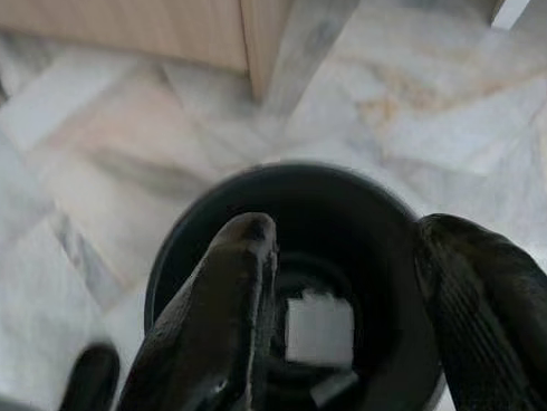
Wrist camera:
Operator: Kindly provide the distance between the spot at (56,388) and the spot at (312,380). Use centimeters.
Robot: Straight line: 38.8 centimeters.
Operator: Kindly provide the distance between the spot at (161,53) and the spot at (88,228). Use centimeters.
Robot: Straight line: 31.9 centimeters.
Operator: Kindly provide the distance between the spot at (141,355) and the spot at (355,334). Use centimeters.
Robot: Straight line: 65.8 centimeters.
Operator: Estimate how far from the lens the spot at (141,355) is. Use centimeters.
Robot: 6.2 centimeters from the camera.
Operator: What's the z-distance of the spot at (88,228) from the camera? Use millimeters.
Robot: Around 759 millimeters.
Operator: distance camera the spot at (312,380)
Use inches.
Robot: The depth is 26.9 inches.
